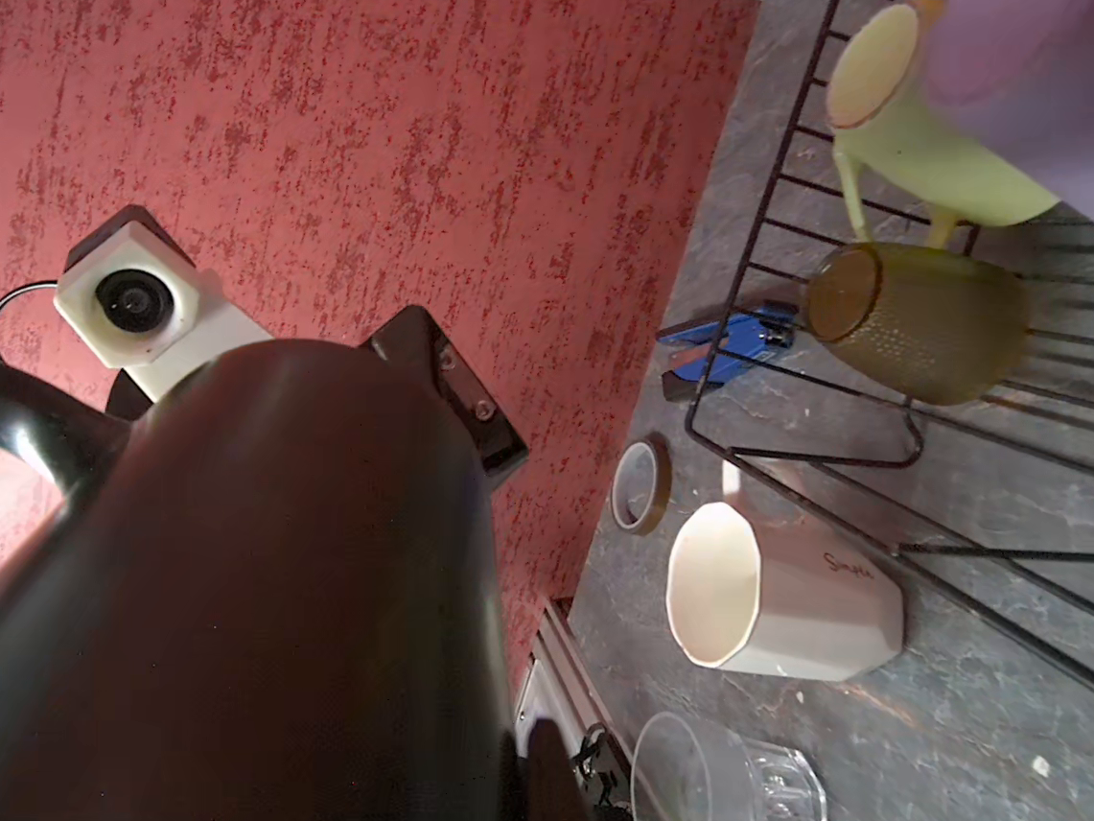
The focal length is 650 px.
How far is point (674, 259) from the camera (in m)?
0.769
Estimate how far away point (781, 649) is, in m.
0.332
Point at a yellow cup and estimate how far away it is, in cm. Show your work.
Position in the image: (897, 139)
Edges: (852, 38), (958, 220)
Apparent size = √((958 - 852)² + (220 - 38)²) = 211 px
Actual size ≈ 10.3 cm
Distance = focal length · actual size / apparent size = 650 · 10.3 / 211 = 31.7 cm
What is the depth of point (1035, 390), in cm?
32.0
